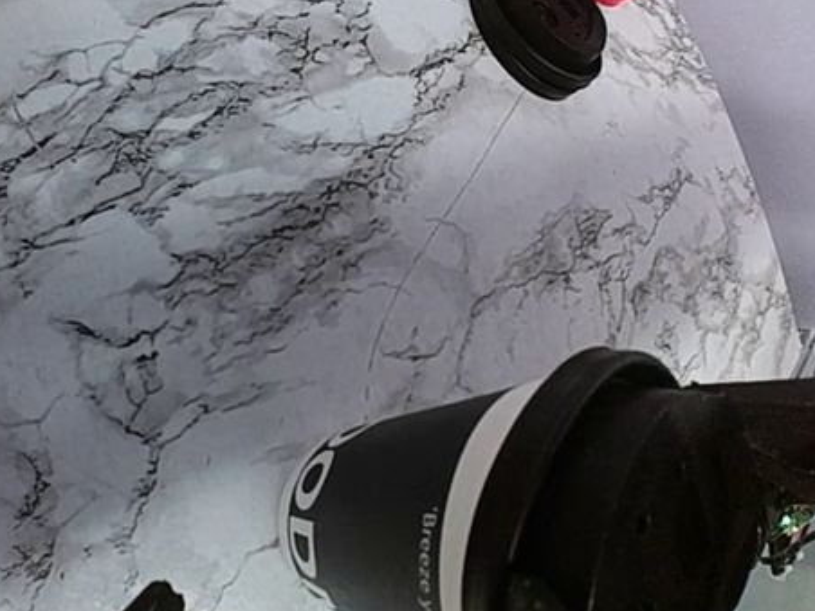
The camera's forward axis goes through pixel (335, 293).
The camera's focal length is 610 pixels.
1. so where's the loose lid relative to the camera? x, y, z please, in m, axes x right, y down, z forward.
(0.104, -0.138, 0.281)
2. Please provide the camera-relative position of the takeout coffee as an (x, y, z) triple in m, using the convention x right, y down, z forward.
(0.011, 0.052, 0.119)
